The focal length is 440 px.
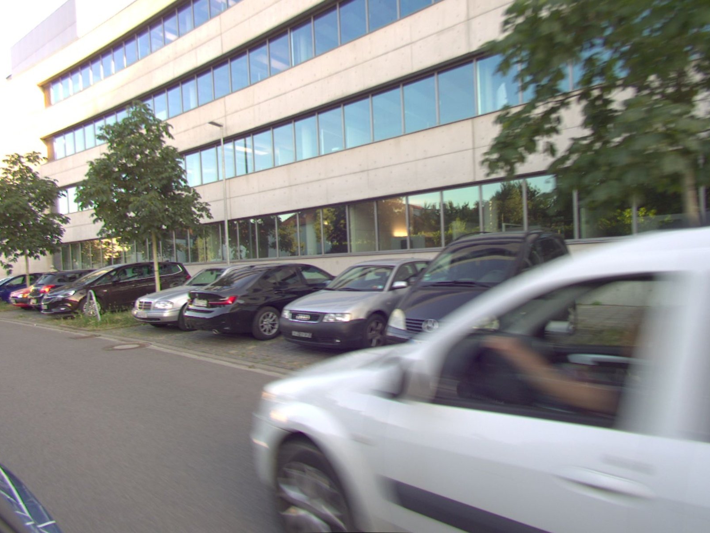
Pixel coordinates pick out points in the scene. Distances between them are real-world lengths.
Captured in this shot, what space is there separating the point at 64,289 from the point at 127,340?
5936mm

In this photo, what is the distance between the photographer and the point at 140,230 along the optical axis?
12.6 metres

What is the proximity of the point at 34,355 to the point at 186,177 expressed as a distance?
595cm

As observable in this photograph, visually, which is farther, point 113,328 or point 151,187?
point 151,187

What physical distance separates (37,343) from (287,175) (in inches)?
390

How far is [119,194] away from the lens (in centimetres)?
1240

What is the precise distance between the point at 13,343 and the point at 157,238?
13.0 feet

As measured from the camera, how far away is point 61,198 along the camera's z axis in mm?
20042

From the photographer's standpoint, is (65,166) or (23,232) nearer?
(23,232)

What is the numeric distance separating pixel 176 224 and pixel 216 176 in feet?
25.3

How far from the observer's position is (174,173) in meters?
12.4

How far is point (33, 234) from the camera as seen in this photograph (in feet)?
59.6

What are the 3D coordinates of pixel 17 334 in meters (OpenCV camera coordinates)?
(-8.71, 1.67, 11.31)

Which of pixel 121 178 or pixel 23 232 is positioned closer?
pixel 121 178

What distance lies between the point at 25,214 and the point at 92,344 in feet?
38.4

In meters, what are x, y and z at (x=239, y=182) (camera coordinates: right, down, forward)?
(-5.05, -3.46, 18.74)

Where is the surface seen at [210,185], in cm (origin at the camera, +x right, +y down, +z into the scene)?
(-669, -355, 1994)

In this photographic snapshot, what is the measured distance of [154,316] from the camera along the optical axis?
972 centimetres

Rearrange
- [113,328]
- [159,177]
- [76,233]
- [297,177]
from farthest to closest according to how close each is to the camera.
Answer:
[76,233] > [297,177] > [159,177] > [113,328]

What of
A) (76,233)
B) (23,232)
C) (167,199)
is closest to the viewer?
(167,199)

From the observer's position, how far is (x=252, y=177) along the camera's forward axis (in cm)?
1819

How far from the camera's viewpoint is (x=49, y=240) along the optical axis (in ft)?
68.5

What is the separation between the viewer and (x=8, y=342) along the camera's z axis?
996 centimetres
